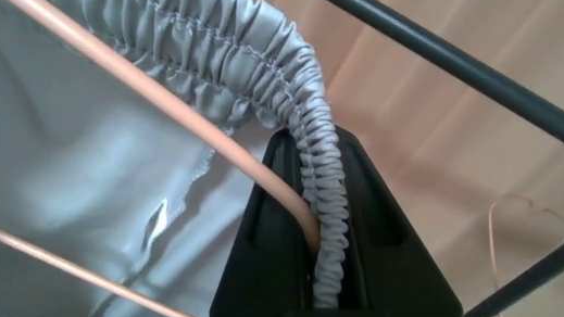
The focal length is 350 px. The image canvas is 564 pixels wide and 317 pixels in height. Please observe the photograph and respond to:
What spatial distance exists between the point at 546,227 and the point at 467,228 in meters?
0.143

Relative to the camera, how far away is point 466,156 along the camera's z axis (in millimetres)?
643

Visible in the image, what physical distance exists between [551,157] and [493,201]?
0.129 metres

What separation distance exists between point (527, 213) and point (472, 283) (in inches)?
9.41

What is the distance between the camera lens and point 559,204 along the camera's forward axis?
2.159 ft

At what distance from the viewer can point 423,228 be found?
76.6 cm

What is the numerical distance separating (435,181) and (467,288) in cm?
33.8

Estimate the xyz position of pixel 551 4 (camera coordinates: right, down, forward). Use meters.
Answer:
(0.380, -0.216, 0.482)

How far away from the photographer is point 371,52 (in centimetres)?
58.2

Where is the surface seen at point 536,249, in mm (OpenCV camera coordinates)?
(533, 190, 727)

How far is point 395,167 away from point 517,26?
309 millimetres

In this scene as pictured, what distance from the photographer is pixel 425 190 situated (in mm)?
707

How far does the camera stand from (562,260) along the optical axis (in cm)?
35.5

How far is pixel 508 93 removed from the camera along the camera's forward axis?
0.272m

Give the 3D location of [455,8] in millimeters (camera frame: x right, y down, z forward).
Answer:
(260, -225, 517)

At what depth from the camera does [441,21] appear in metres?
0.531

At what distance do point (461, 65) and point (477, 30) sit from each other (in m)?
0.316

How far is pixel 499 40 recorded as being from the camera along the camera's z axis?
0.523 metres
